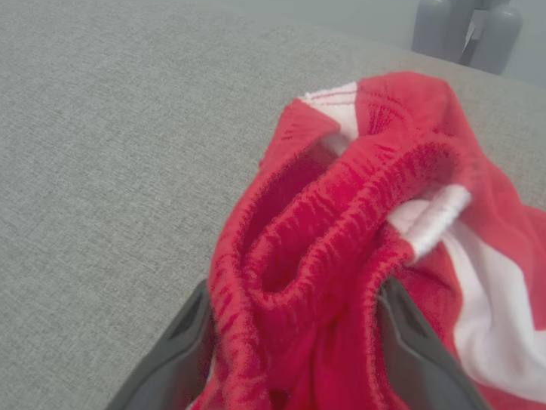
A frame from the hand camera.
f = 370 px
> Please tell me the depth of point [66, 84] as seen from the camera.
roughly 25.9 centimetres
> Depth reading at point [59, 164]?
roughly 21.7 centimetres
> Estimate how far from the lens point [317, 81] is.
roughly 21.3 centimetres
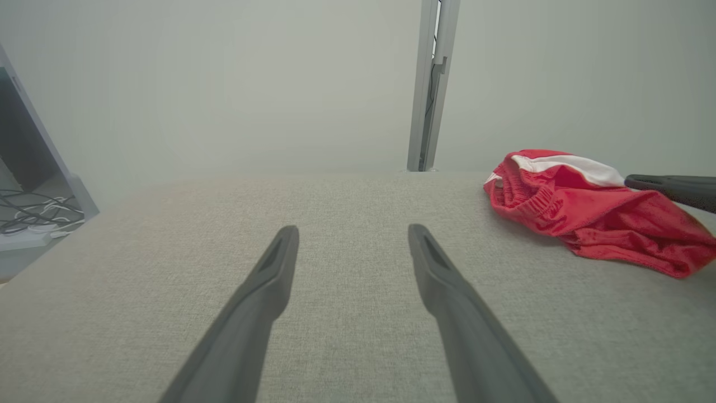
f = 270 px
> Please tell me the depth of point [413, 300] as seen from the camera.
roughly 20.9 centimetres
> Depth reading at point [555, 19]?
roughly 54.1 centimetres
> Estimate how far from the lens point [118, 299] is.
roughly 21.9 centimetres
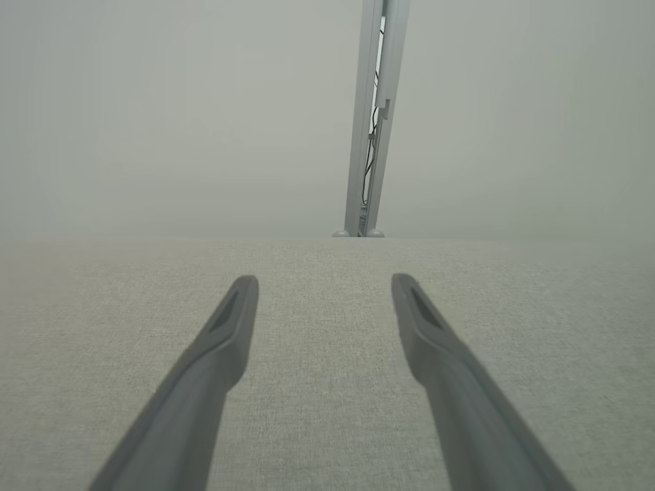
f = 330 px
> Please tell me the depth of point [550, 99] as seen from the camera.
roughly 62.5 centimetres
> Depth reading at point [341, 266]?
roughly 34.8 centimetres
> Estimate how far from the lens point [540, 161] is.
roughly 67.7 centimetres
